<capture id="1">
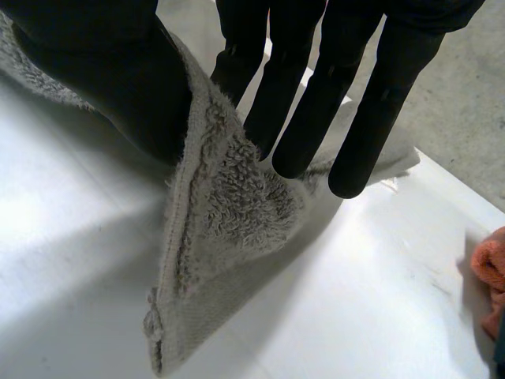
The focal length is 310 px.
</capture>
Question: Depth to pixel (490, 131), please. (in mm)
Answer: 497 mm

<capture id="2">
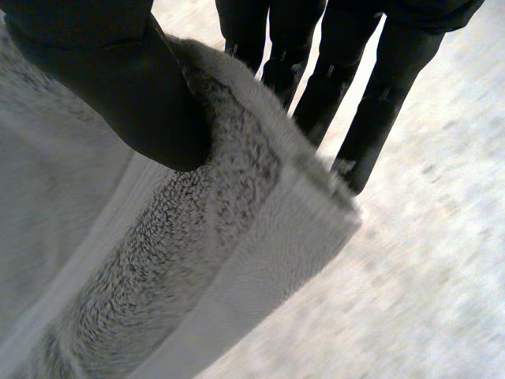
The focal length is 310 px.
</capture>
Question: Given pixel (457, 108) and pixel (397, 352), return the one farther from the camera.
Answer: pixel (457, 108)

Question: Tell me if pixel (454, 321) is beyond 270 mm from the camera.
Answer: yes

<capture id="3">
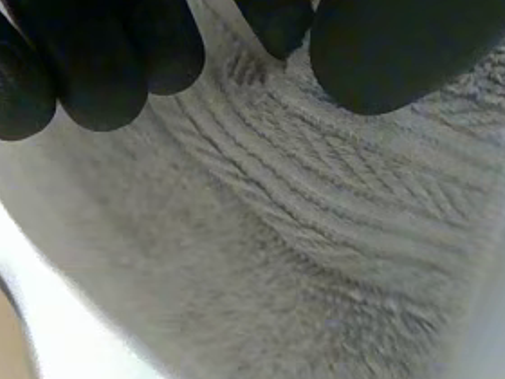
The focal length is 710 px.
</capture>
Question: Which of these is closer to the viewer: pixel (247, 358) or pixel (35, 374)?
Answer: pixel (247, 358)

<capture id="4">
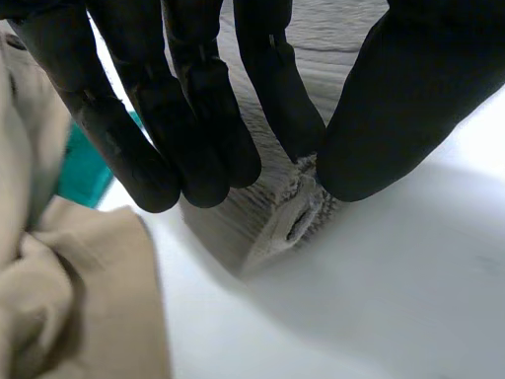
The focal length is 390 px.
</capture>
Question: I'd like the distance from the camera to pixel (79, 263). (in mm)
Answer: 197 mm

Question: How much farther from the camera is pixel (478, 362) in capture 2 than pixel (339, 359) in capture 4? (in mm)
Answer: 334 mm

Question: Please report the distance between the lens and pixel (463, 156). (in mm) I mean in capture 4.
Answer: 126 mm

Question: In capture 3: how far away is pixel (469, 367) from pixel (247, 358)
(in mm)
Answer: 56 mm

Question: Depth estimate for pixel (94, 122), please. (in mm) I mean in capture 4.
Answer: 118 mm

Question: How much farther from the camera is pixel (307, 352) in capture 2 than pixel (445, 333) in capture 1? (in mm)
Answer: 260 mm

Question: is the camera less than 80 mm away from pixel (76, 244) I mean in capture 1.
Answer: no

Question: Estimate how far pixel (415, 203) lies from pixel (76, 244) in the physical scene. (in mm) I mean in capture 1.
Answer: 320 mm

